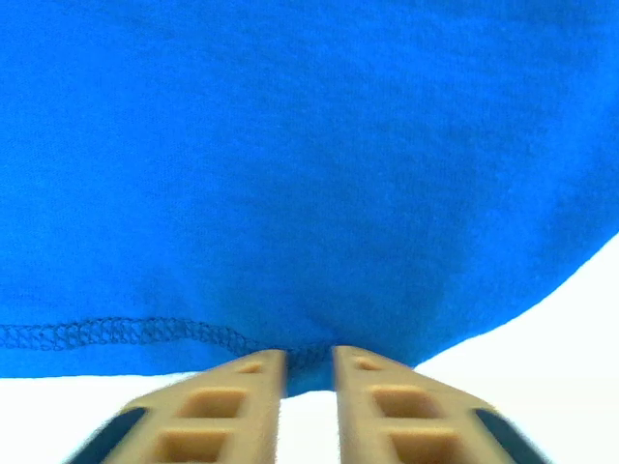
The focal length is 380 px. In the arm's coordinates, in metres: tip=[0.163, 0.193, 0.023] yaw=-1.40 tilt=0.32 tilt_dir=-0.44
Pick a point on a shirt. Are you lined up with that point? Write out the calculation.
Shirt: pixel (309, 164)
Where the gripper would land: (301, 340)
Error right in the picture ≈ 0.003 m
Error up in the picture ≈ 0.048 m
Picture right, in the arm's axes = (cos(yaw), sin(yaw)) = (cos(-1.40), sin(-1.40)) = (0.170, -0.985)
Picture up, in the arm's axes = (-sin(yaw), cos(yaw)) = (0.985, 0.170)
Move = error right · picture right + error up · picture up = 0.003 · (0.170, -0.985) + 0.048 · (0.985, 0.170) = (0.048, 0.005) m
New position = tip + move = (0.163, 0.193) + (0.048, 0.005) = (0.211, 0.198) m
Distance to move = √(0.048² + 0.005²) = 0.048 m
Lined up (within 0.02 m)? 0.048 ≥ 0.02, so no
